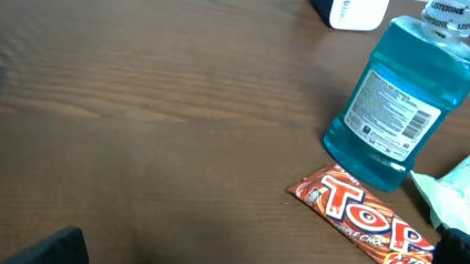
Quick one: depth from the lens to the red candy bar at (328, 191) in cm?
27.3 cm
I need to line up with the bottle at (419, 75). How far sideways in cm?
right 10.9 cm
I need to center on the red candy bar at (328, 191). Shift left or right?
right
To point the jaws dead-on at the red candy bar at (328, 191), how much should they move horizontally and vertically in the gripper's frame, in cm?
right 5.4 cm and down 9.5 cm
